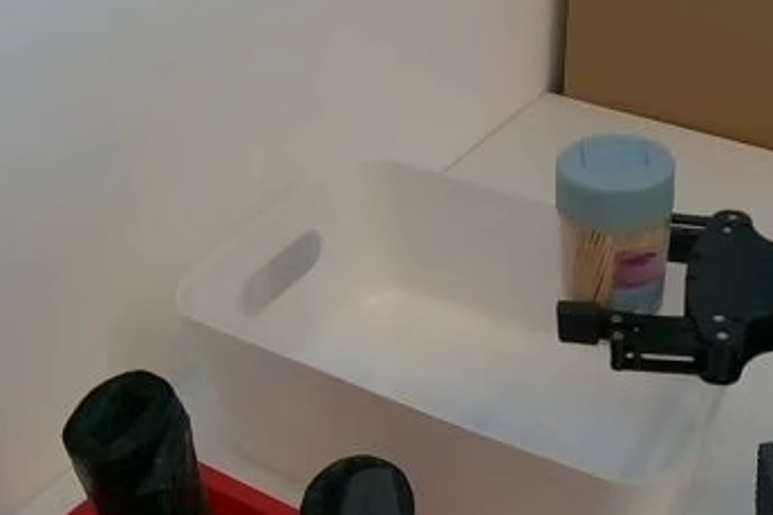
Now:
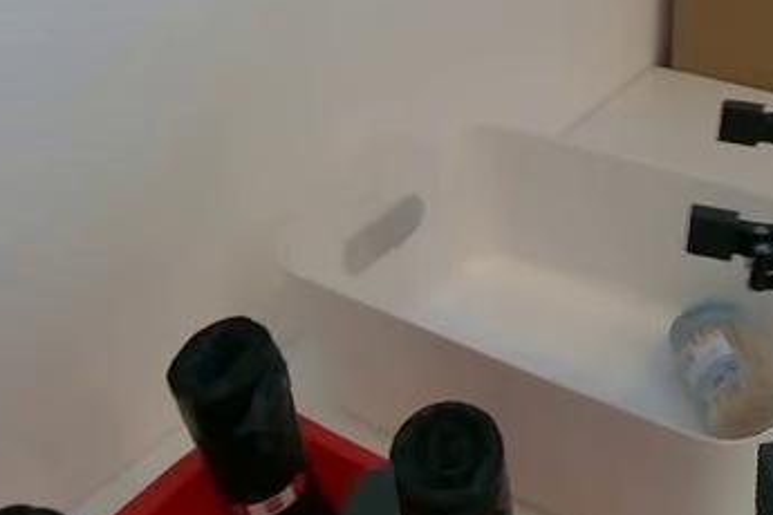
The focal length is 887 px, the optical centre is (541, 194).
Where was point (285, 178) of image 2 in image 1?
[178, 215]
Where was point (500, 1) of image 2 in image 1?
[397, 34]
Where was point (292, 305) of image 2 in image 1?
[186, 347]
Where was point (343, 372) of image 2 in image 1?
[240, 415]
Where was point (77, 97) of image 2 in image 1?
out of view
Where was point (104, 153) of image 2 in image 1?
out of view
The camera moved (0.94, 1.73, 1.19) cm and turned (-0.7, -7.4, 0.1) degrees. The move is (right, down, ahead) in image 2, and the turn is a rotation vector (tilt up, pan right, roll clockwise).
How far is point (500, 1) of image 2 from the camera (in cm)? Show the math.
Same point in image 1: (397, 34)
Lens distortion: small
Without the rotation = (397, 34) rotated by (0.7, 7.4, -0.1) degrees = (512, 25)
Disparity in y = 25 − 1 = 24 px
Pixels from centre = 25 − 194 = -169 px
Depth = (focal length × move down − pixels from centre × move ahead) ÷ disparity = (887 × 1.73 − (-169) × 1.19) ÷ 24 = (1534.51 − (-201.11)) ÷ 24 = 1735.62 ÷ 24 = 72.3 cm
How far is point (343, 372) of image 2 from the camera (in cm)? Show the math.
Same point in image 1: (240, 415)
Lens distortion: small
Without the rotation = (240, 415) rotated by (0.7, 7.4, -0.1) degrees = (364, 397)
Disparity in y = 397 − 372 = 25 px
Pixels from centre = 397 − 194 = 203 px
Depth = (focal length × move down − pixels from centre × move ahead) ÷ disparity = (887 × 1.73 − 203 × 1.19) ÷ 25 = (1534.51 − 241.57) ÷ 25 = 1292.94 ÷ 25 = 51.7 cm
